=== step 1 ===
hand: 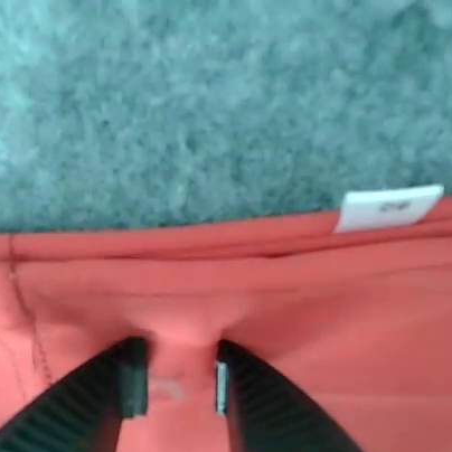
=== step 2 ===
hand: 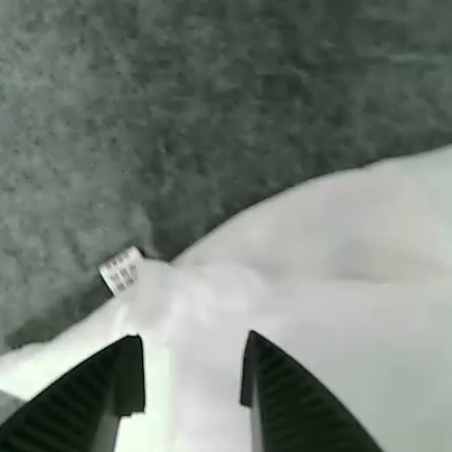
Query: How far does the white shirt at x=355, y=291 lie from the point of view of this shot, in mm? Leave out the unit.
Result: 162
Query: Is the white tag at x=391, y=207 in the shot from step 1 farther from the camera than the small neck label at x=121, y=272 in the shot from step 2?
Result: no
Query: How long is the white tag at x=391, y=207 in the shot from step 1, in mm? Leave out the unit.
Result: 21
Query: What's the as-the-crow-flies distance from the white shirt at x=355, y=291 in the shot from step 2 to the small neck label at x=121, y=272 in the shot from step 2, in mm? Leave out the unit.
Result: 75
